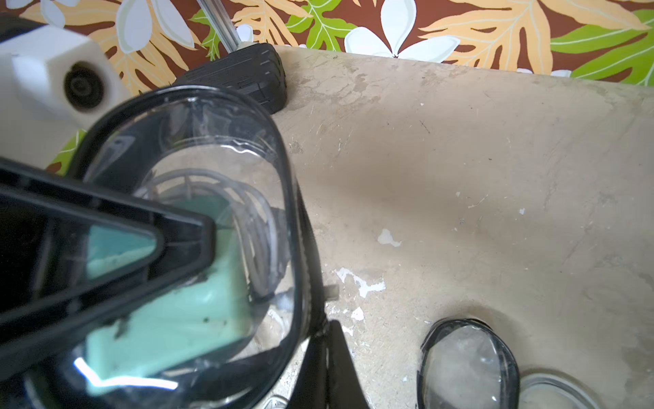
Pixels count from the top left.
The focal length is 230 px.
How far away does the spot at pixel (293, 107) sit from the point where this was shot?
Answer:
46.8 cm
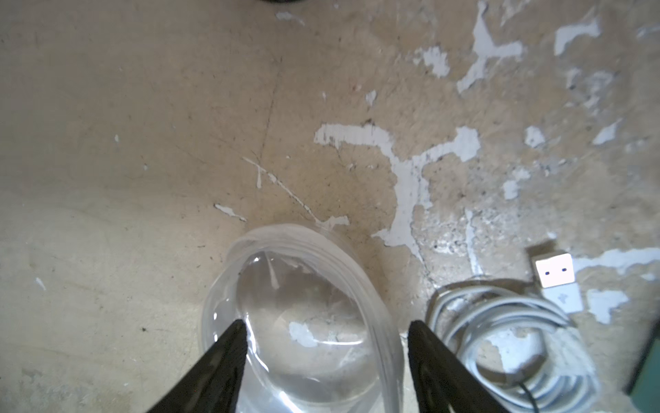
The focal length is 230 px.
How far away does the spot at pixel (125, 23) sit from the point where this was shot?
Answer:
11.1 cm
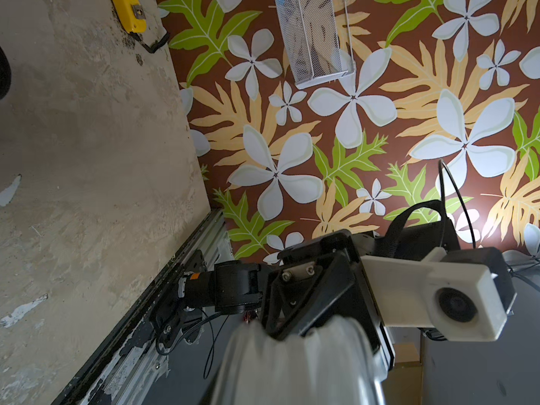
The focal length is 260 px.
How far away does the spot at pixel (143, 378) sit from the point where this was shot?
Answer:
38.5 cm
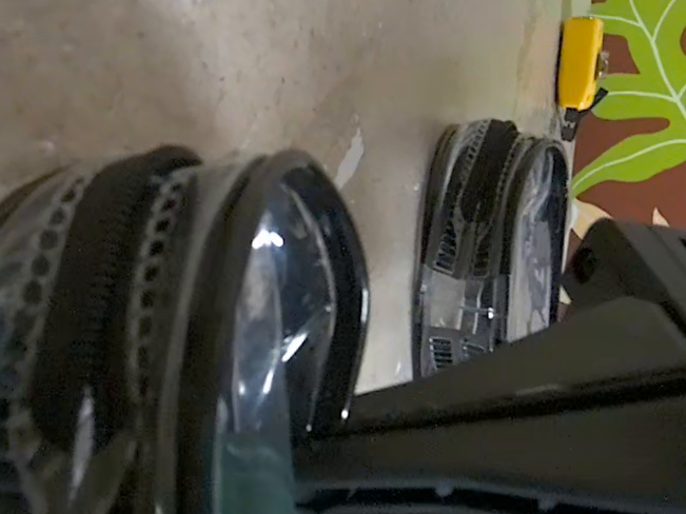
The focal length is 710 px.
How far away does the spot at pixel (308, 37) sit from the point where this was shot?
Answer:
16.2 cm
